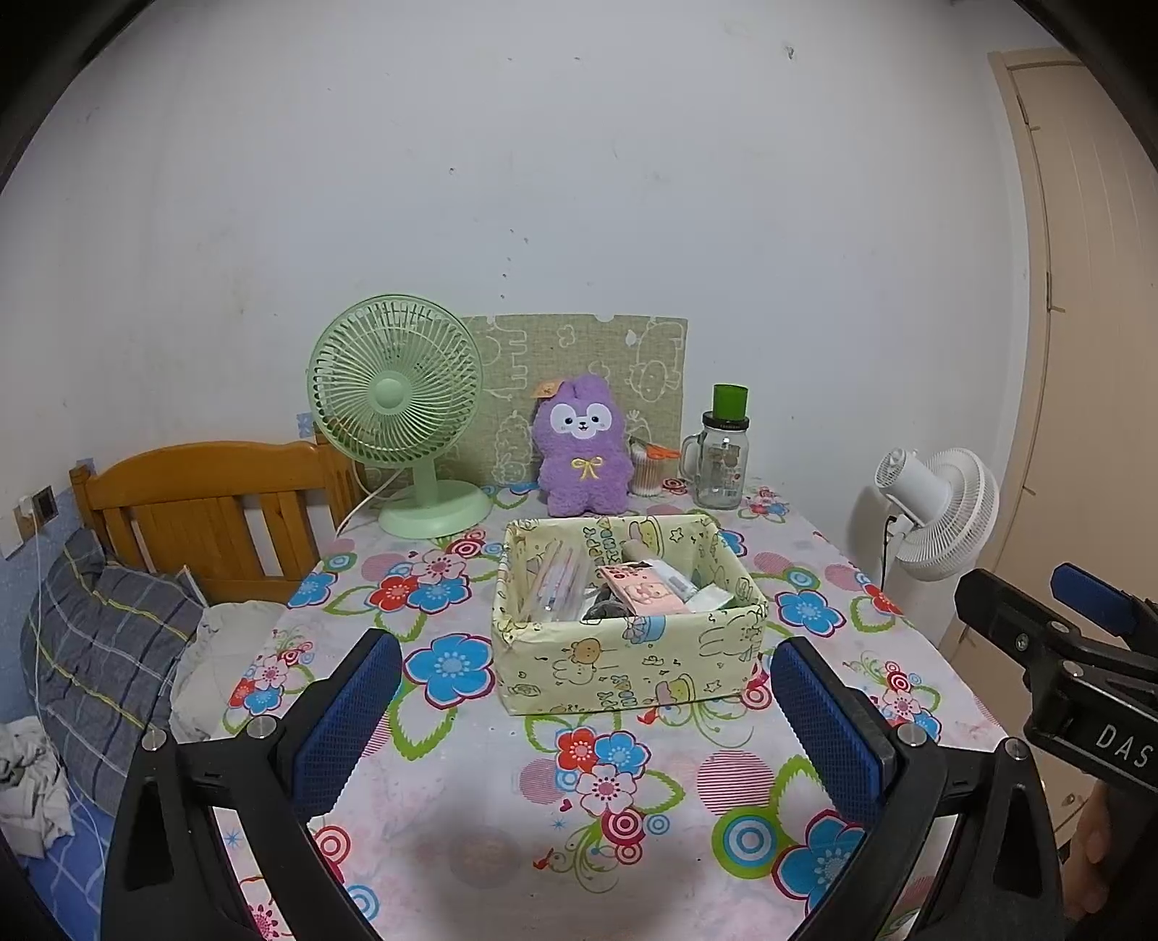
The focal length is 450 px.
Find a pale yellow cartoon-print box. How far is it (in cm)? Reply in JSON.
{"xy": [677, 658], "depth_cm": 30.1}
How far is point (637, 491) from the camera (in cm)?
71.7
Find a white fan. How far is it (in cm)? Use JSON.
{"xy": [947, 494], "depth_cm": 65.6}
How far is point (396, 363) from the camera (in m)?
0.448
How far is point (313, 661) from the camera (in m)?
0.351
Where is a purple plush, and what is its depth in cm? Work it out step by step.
Position in the image: (588, 468)
Endpoints: (542, 452), (624, 441)
Size in pixels = sqrt((624 - 542)**2 + (452 - 441)**2) = 83 px
True size ~ 12.3 cm
Depth = focal length * true size / size in pixels = 450 * 12.3 / 83 = 66.7 cm
